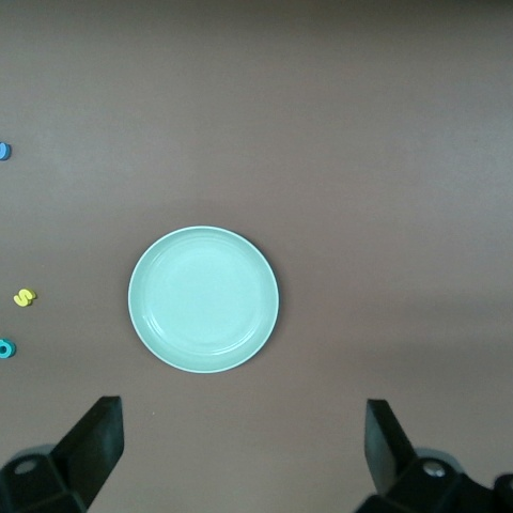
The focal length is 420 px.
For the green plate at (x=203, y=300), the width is 20 cm.
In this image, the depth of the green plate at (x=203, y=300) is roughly 57 cm.
